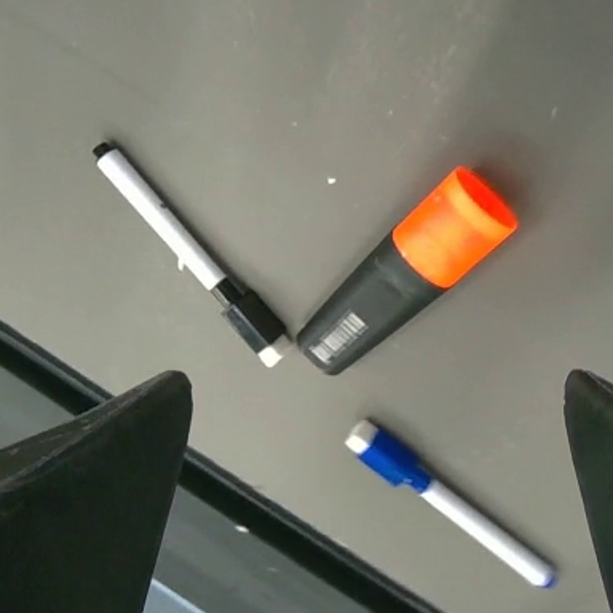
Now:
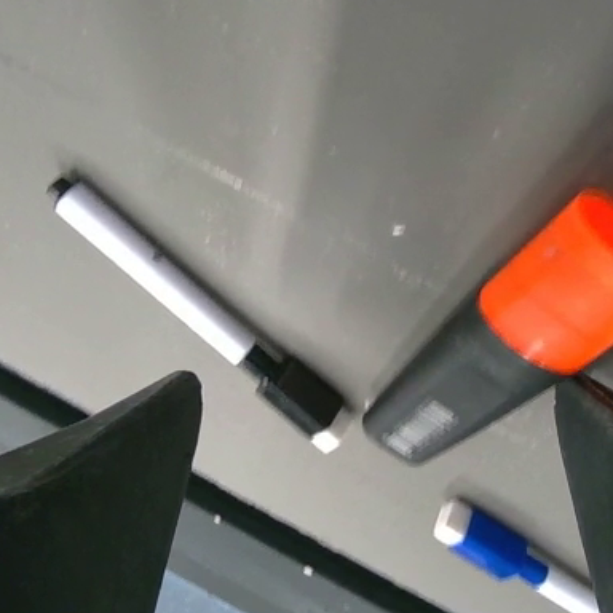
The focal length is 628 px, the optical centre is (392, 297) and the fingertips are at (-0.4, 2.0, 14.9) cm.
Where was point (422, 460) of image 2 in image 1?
[338, 369]
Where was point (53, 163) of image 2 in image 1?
[99, 134]
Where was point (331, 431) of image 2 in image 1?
[274, 347]
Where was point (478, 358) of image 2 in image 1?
[387, 273]
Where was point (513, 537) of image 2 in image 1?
[408, 453]
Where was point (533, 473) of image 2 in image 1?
[419, 386]
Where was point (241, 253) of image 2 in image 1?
[224, 205]
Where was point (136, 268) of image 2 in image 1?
[147, 212]
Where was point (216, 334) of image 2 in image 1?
[198, 265]
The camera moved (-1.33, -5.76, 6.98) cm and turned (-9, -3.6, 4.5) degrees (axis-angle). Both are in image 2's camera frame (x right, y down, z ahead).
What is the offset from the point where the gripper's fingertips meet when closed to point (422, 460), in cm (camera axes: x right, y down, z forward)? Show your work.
Same point in image 1: (338, 369)
Lens distortion: small
With the camera's turn undone = (338, 369) rotated by (9, 3.6, -4.5) degrees = (380, 272)
Shift in y = 272 - 460 = -188 px
Pixels from centre = 272 - 297 = -25 px
Depth = (focal length * move down - pixels from centre * move ahead) / shift = (628 * (-5.76) - (-25) * 6.98) / (-188) = (-3617.28 - (-174.5)) / (-188) = -3442.78 / (-188) = 18.3 cm
Right of the camera = (x - centre x) * depth / focal length = (422 - 392) * 18.3 / 628 = 0.9 cm
Down from the camera = (y - centre y) * depth / focal length = (460 - 297) * 18.3 / 628 = 4.7 cm
From the fingertips = (right, down, depth) - fingertips = (0.9, 4.7, 18.3) - (-0.4, 2.0, 14.9) = (1.3, 2.7, 3.4) cm
Is that point where the fingertips would close? no
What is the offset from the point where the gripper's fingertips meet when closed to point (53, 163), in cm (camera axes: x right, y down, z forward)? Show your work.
Same point in image 1: (99, 134)
Lens distortion: small
With the camera's turn undone = (99, 134) rotated by (9, 3.6, -4.5) degrees = (116, 53)
Shift in y = 53 - 163 = -110 px
Pixels from centre = 53 - 297 = -244 px
Depth = (focal length * move down - pixels from centre * move ahead) / shift = (628 * (-5.76) - (-244) * 6.98) / (-110) = (-3617.28 - (-1703.12)) / (-110) = -1914.16 / (-110) = 17.4 cm
Right of the camera: about -9.5 cm
Down from the camera: about -3.8 cm
From the fingertips = (right, down, depth) - fingertips = (-9.5, -3.8, 17.4) - (-0.4, 2.0, 14.9) = (-9.1, -5.8, 2.5) cm
Is that point where the fingertips would close? no
